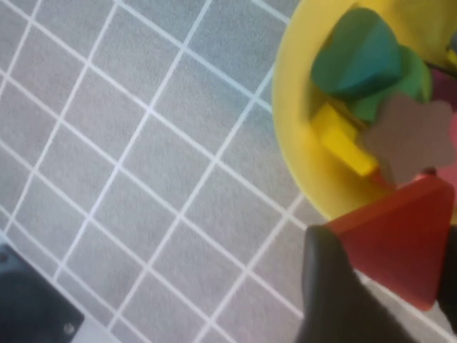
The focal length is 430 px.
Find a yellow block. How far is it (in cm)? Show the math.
Location: (337, 133)
Edge pixels: (317, 114), (374, 171)
Size in pixels = √((374 − 317)² + (171 − 114)²) = 81 px
Real size ≈ 3.2 cm
Distance = focal length × real size / size in pixels = 430 × 3.2 / 81 = 17.0 cm
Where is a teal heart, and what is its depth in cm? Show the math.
Location: (359, 62)
Edge pixels: (332, 34), (384, 86)
Size in pixels = √((384 − 332)² + (86 − 34)²) = 74 px
Real size ≈ 3.0 cm
Distance = focal length × real size / size in pixels = 430 × 3.0 / 74 = 17.4 cm
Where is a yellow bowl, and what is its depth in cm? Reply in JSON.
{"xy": [424, 24], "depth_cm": 18.5}
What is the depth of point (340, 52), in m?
0.173
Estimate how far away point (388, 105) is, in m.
0.163
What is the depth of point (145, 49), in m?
0.240
